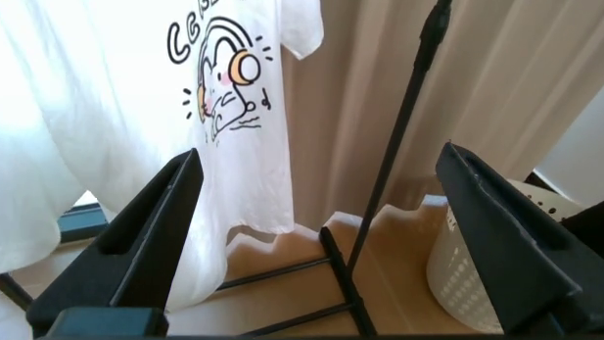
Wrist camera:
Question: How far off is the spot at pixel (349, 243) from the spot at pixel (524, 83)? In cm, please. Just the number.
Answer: 74.4

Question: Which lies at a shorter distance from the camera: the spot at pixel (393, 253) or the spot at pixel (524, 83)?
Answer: spot at pixel (524, 83)

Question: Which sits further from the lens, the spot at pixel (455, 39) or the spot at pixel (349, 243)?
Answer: spot at pixel (349, 243)

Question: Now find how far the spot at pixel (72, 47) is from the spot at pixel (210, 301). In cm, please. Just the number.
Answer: 89.5

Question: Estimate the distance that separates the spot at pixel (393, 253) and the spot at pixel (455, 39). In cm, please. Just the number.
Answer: 71.7

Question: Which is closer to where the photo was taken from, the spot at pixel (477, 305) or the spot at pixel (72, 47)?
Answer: spot at pixel (72, 47)

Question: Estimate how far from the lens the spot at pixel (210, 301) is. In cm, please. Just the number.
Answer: 95.8

